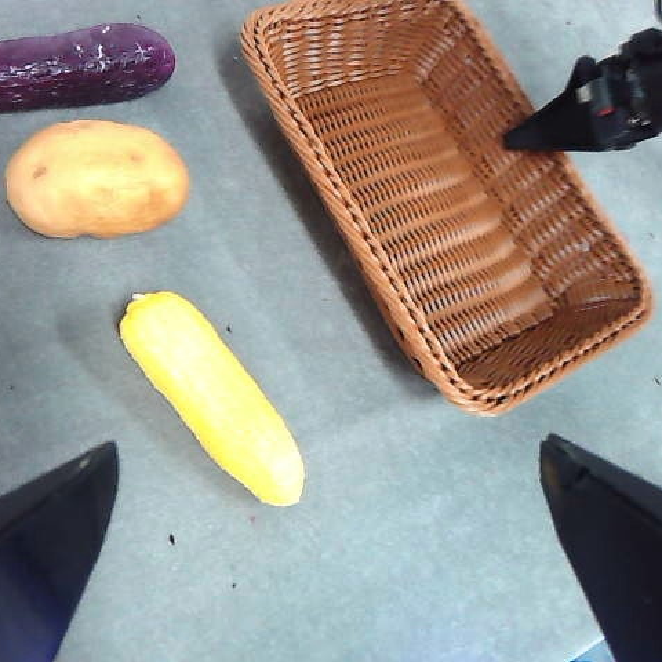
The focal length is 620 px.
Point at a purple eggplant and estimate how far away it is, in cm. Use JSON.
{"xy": [111, 62], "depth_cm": 37.9}
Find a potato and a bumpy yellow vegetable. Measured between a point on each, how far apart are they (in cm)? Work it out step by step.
Potato: at (105, 179), depth ~ 32.7 cm
Bumpy yellow vegetable: at (170, 337), depth ~ 31.8 cm
Gap in the image plane ~ 8.9 cm
Depth gap = 32.7 - 31.8 = 0.9 cm
Straight-line distance = sqrt(gap in the image plane**2 + depth gap**2) = sqrt(8.9**2 + 0.9**2) = 8.9 cm
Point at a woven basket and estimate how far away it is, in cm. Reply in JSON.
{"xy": [504, 279], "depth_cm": 46.4}
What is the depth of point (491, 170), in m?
0.487
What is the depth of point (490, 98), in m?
0.484
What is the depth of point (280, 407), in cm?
37.0
